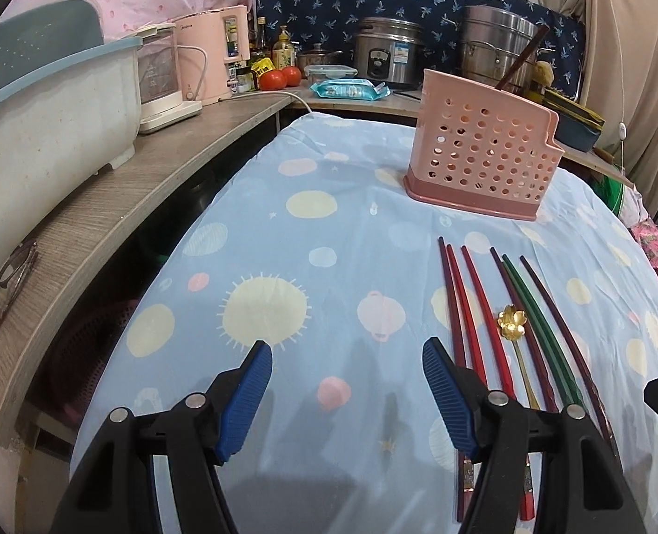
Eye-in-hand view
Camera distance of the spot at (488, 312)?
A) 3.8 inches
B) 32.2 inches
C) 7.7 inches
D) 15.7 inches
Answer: C
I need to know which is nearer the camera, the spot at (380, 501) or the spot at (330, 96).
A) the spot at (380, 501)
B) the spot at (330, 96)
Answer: A
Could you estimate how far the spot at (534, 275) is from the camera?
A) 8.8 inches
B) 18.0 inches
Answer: A
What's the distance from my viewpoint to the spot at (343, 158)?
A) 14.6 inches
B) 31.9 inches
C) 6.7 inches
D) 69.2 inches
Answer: A
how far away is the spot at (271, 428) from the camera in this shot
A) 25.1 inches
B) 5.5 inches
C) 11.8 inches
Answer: B
